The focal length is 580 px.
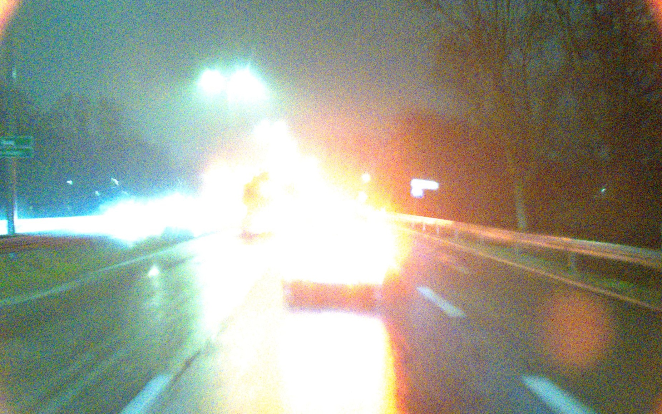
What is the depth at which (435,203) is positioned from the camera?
131 feet

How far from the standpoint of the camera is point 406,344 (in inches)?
259

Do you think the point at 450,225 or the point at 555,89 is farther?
the point at 450,225

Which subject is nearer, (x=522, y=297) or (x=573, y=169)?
(x=522, y=297)

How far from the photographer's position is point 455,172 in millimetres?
39590

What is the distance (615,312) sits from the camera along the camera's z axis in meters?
8.62

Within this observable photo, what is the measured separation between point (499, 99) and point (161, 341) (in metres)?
14.1

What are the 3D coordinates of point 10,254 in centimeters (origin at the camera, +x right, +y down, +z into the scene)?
(-649, 91, 1170)

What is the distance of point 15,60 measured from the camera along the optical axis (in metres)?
12.4

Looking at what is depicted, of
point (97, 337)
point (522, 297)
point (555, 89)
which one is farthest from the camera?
point (555, 89)

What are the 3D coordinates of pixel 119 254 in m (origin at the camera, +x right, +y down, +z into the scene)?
(-6.08, 1.29, 16.62)

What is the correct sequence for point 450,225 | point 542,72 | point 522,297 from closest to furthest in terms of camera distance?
point 522,297
point 542,72
point 450,225

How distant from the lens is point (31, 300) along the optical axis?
904 cm

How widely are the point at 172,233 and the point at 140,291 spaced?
14.3 meters

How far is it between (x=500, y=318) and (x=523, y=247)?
12.7 meters

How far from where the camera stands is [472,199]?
3513cm

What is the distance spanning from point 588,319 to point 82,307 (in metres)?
7.29

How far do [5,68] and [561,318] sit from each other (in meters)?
11.8

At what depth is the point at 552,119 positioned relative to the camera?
19795mm

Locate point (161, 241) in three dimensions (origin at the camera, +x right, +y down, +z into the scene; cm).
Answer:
(-639, 124, 2174)

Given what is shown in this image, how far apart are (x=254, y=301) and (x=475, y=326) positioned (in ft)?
11.7

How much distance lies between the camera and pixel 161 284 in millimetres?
11057

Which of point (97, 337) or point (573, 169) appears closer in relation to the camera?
point (97, 337)
